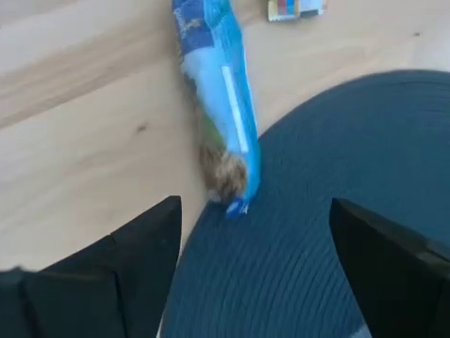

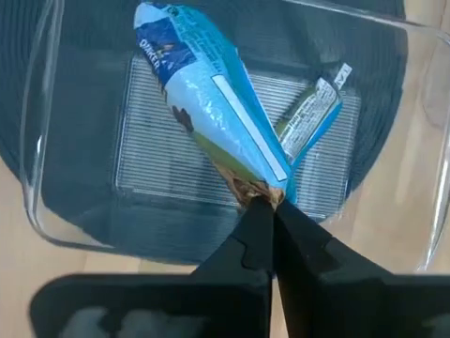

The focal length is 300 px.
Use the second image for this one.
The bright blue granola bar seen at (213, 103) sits 110 mm from the camera.
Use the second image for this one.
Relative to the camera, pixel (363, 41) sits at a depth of 270 mm.
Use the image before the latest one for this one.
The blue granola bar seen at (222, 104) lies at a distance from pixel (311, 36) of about 88 mm.
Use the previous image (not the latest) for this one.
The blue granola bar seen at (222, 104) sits 151 mm from the camera.
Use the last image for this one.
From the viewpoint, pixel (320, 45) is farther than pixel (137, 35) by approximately 139 mm.
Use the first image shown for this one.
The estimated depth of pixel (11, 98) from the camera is 153 mm.
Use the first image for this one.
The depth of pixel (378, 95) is 202 mm.
